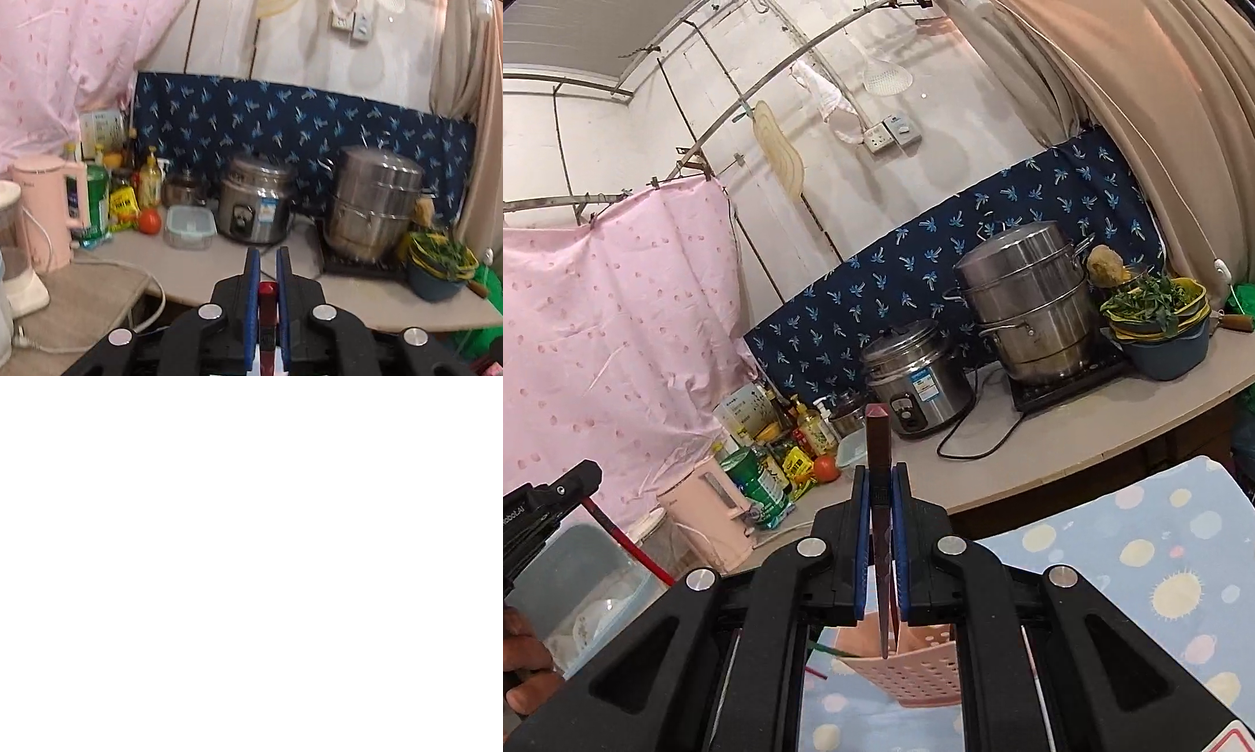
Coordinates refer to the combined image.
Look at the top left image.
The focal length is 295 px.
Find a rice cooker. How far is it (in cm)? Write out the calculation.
Location: (255, 205)
Edge pixels: (220, 197), (290, 205)
Apparent size = sqrt((290 - 220)^2 + (205 - 197)^2) = 70 px
Physical size ≈ 22.5 cm
Distance from the camera = focal length * physical size / apparent size = 295 * 22.5 / 70 = 94.8 cm
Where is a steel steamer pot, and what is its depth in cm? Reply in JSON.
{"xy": [378, 200], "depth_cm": 77.5}
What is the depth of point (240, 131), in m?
1.126
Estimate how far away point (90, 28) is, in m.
0.727
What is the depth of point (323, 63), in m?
1.149
